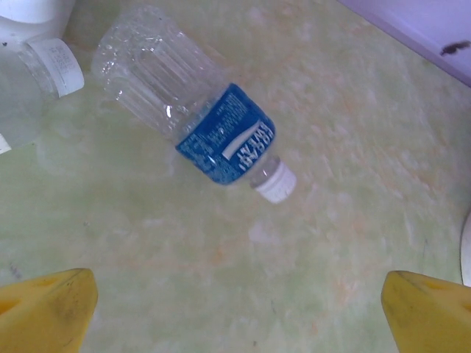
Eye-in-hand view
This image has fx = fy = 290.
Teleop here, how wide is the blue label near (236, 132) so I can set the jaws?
5.9 cm
